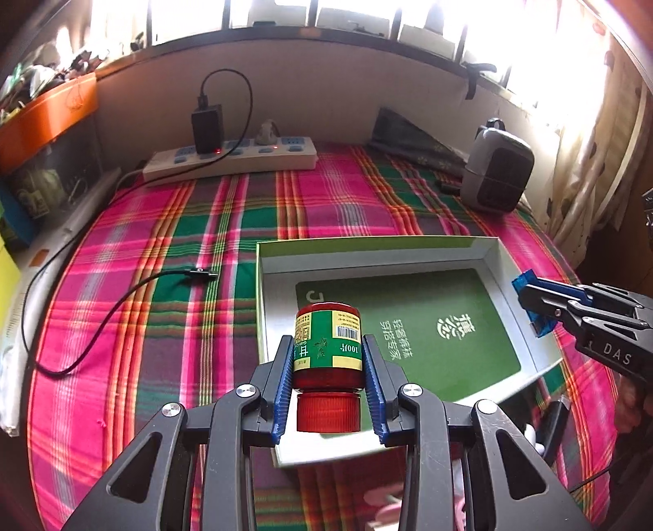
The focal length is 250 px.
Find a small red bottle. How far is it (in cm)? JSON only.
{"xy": [327, 369], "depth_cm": 9.1}
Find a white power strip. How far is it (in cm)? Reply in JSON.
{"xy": [291, 152], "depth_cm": 31.1}
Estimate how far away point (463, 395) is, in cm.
15.2
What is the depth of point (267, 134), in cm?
31.5
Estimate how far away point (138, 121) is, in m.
0.28
